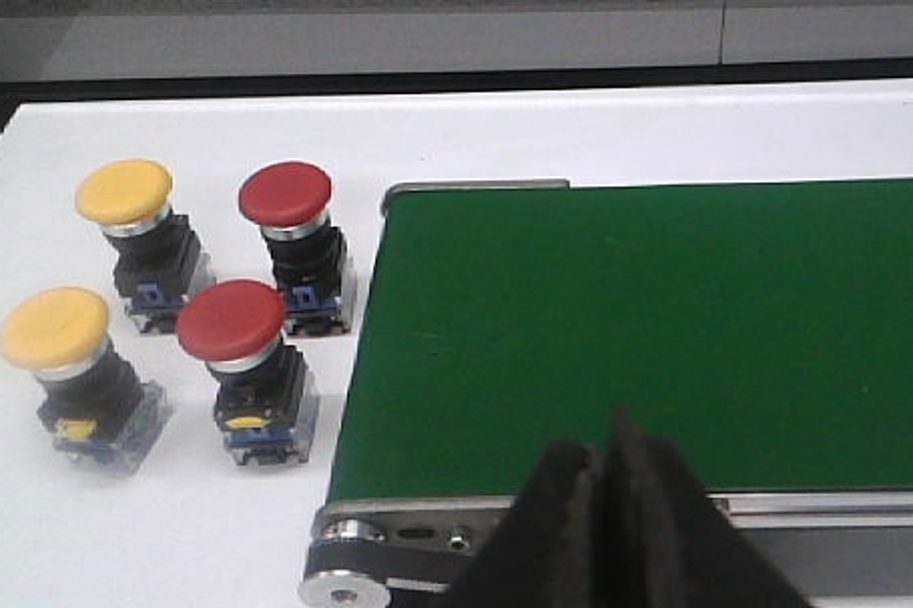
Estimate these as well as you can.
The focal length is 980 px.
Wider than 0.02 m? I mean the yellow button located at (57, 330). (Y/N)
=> Y.
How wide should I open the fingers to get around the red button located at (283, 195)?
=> Around 0.037 m, I'd say.
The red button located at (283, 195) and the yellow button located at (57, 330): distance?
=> About 0.098 m, straight-line.
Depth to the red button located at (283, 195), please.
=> It's about 0.410 m away.
